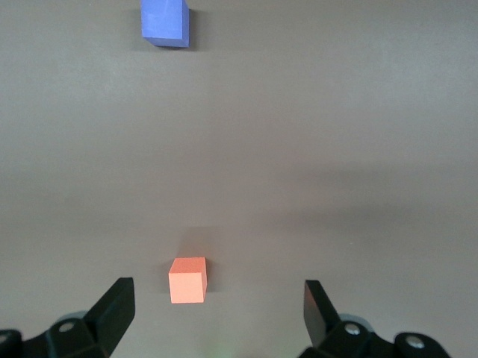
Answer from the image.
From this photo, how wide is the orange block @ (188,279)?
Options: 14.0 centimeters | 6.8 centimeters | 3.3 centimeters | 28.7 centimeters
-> 6.8 centimeters
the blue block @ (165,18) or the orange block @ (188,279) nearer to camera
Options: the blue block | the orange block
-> the blue block
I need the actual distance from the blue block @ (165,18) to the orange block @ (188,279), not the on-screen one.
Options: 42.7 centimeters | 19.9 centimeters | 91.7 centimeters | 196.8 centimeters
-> 42.7 centimeters
